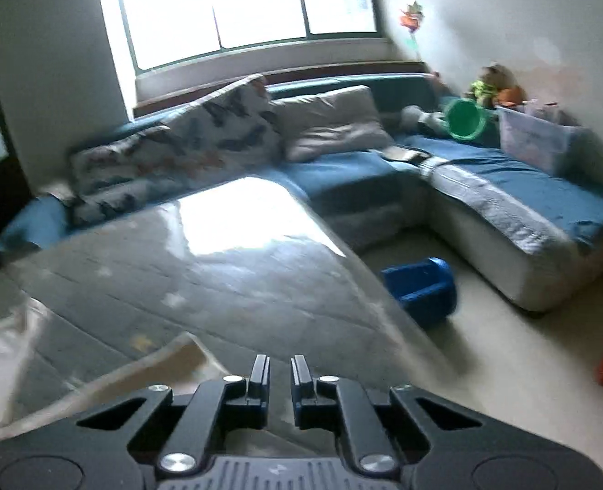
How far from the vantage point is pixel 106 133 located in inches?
66.21

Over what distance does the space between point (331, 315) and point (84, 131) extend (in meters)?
2.06

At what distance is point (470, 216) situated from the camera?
49.21 inches

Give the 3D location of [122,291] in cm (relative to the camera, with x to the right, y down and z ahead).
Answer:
(-19.8, 4.8, 33.7)

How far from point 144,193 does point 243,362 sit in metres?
1.52

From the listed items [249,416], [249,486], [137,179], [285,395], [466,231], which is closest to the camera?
[249,486]

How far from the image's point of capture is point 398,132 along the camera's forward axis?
194.0 cm

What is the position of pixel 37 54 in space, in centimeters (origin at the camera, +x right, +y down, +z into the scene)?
(-151.4, -120.3, 131.5)

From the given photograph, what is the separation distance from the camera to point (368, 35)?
2542mm

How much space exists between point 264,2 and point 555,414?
3052 mm

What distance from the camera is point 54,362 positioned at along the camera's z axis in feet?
0.82

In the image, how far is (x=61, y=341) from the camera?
276 millimetres

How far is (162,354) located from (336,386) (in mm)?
203

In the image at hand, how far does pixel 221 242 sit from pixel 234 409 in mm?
316

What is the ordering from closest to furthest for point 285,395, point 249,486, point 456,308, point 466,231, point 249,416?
point 249,486 < point 249,416 < point 285,395 < point 456,308 < point 466,231

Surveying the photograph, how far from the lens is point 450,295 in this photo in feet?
3.45

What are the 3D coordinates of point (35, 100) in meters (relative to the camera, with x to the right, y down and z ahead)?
(-1.560, -0.935, 1.446)

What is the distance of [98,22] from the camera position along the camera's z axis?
54.73 inches

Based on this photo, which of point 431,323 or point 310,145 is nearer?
point 431,323

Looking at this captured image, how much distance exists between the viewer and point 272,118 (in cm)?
175.8

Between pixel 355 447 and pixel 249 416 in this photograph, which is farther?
pixel 249 416

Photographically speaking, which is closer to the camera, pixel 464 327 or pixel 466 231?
pixel 464 327

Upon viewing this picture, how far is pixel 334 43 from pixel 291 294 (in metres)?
2.74
